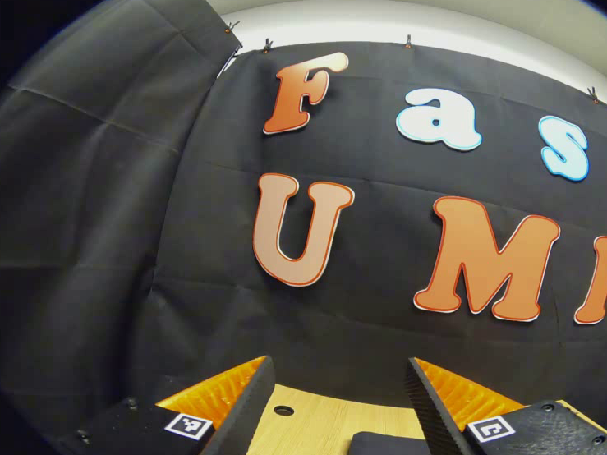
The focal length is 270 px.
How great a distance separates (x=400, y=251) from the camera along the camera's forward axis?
22.25 inches

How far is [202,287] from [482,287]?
2.486 feet

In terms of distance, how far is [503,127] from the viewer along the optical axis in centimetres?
50.3

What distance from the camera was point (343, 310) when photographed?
607 mm

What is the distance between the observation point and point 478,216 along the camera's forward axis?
1.660ft

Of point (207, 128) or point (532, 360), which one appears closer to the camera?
point (532, 360)

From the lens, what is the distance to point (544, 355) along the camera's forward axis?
1.277ft

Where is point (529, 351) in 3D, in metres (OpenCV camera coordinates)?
(0.570, 0.356, 0.412)

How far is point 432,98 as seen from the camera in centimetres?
56.6

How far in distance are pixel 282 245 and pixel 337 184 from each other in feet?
0.722

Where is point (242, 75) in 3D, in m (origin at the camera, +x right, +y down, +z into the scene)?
(-0.233, -0.604, 0.761)

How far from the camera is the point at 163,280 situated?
2.518 feet

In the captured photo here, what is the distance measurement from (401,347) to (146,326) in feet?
2.671

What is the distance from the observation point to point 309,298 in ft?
2.093

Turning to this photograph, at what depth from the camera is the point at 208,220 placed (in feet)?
2.396

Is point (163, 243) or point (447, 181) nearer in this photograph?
point (447, 181)

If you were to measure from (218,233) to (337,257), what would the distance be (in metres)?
0.341

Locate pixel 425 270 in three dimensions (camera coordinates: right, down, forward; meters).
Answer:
(0.276, 0.109, 0.541)

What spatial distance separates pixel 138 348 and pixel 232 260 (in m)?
0.532

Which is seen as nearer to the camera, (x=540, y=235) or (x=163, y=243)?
(x=540, y=235)

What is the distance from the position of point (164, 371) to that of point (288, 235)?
0.742 m
